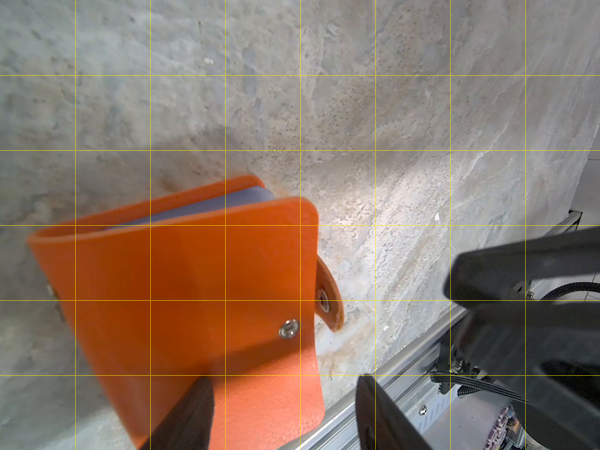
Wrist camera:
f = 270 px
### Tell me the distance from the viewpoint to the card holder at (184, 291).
7.7 cm

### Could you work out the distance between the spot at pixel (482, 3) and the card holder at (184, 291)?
21.5 cm

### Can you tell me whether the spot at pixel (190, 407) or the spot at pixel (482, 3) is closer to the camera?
The spot at pixel (190, 407)

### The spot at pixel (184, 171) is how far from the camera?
8.8 cm

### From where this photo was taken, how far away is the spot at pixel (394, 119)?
14.6 cm

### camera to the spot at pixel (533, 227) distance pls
35.7 cm

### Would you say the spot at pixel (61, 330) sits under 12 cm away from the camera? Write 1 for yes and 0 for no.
1

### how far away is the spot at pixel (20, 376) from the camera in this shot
7.2 cm

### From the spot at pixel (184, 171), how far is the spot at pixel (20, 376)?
7.6 cm

